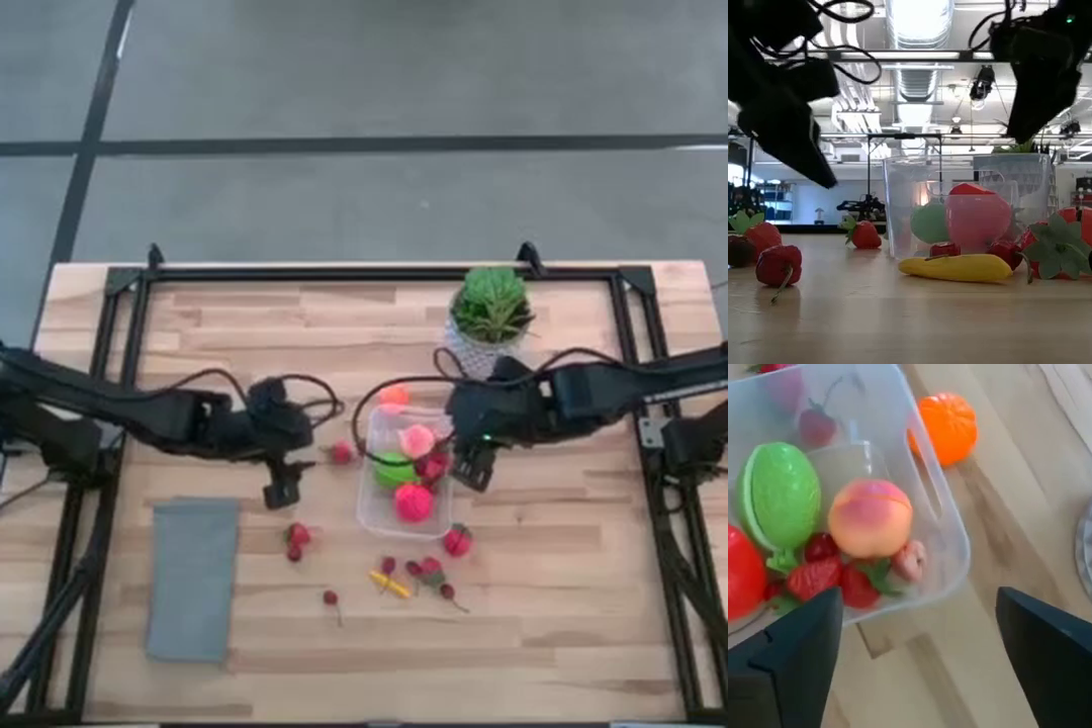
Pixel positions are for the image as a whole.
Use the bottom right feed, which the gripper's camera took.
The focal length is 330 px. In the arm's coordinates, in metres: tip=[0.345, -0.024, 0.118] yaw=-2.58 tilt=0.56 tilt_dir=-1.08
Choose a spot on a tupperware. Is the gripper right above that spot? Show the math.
Tupperware: pixel (925, 495)
Where the gripper would land: (904, 605)
Offset right in the picture ≈ 0.016 m
Offset up in the picture ≈ 0.082 m
Picture right, in the arm's axes = (cos(yaw), sin(yaw)) = (cos(-2.58), sin(-2.58)) = (-0.846, -0.533)
Picture up, in the arm's axes = (-sin(yaw), cos(yaw)) = (0.533, -0.846)
Move = offset right * picture right + offset up * picture up = 0.016 * (-0.846, -0.533) + 0.082 * (0.533, -0.846) = (0.030, -0.078) m
Goal = tip + move = (0.345, -0.024) + (0.030, -0.078) = (0.375, -0.102) m
Length of the move = sqrt(0.030^2 + (-0.078)^2) = 0.084 m
Lined up (within 0.02 m)? 0.084 >= 0.02, so no
